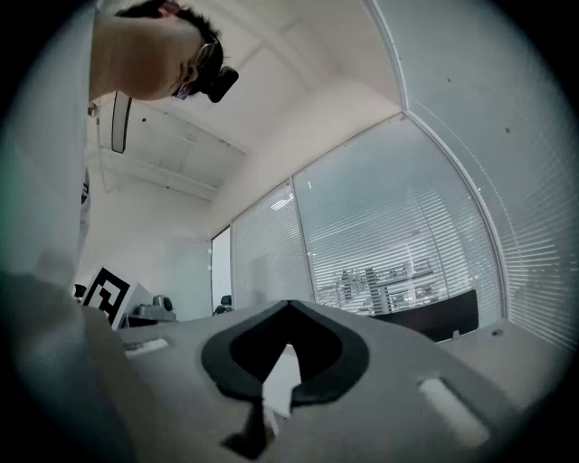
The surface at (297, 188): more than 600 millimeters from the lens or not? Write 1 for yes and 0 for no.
1

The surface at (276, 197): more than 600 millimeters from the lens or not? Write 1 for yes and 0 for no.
1

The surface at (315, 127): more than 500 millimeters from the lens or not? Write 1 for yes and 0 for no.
1

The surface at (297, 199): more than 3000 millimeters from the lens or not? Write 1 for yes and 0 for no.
0

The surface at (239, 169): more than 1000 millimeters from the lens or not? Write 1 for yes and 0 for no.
1

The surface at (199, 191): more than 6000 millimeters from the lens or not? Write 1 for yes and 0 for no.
0

